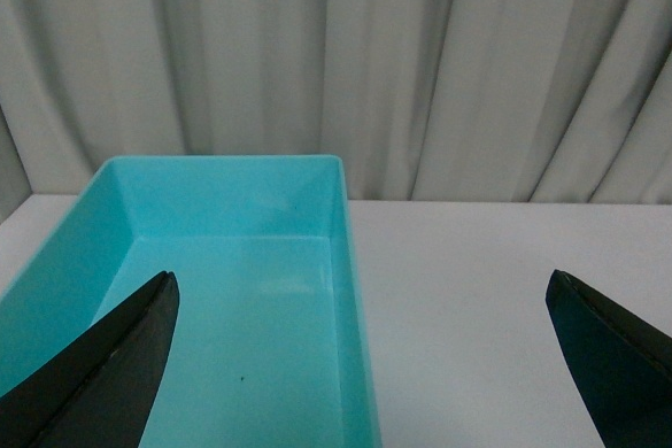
Aligning the TCP with the rectangular turquoise plastic bin seen at column 267, row 367 requires a shift to the left.
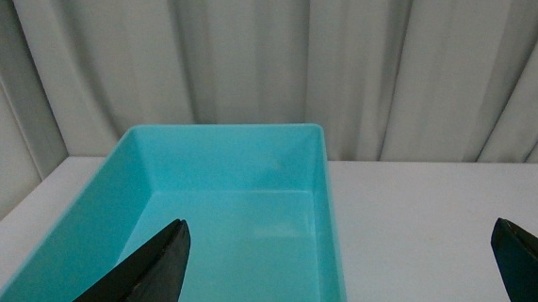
Aligning the TCP with the rectangular turquoise plastic bin seen at column 262, row 297 requires a shift to the left.
